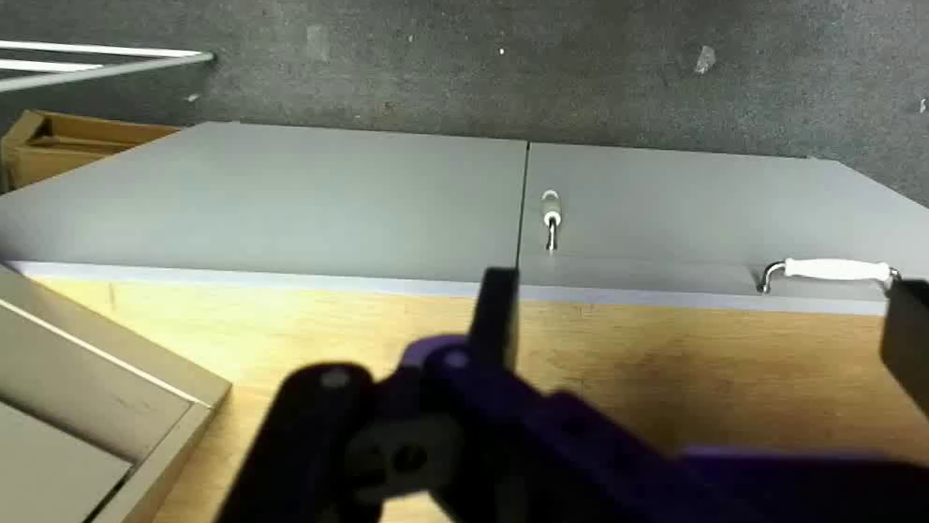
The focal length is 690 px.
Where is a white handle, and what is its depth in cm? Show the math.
Position in the image: (835, 270)
Edges: (784, 266), (892, 273)
Size in the image = √((892 − 784)² + (273 − 266)²) = 108 px
Real size ≈ 10.6 cm
Distance from the camera = focal length × real size / size in the image = 690 × 10.6 / 108 = 67.7 cm
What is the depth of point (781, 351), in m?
0.599
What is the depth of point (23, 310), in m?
0.513
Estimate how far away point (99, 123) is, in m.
1.385
